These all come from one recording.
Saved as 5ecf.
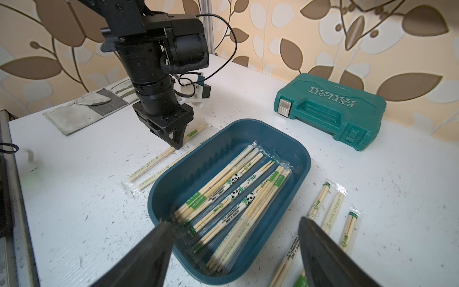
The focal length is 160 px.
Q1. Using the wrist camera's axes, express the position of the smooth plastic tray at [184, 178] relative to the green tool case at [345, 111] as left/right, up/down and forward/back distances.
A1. Left by 35.8 cm, down by 12.9 cm, back by 11.5 cm.

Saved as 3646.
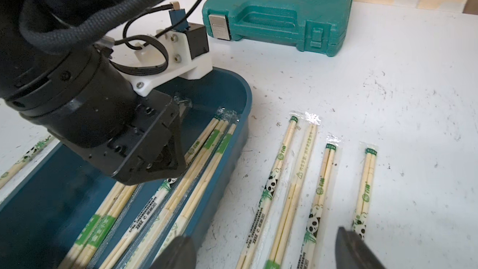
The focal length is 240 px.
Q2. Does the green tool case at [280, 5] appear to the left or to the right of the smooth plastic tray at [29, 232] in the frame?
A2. Right.

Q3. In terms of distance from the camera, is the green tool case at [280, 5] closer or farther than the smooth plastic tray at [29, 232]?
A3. Farther.

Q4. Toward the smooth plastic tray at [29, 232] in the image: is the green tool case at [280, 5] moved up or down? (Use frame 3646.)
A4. Down.

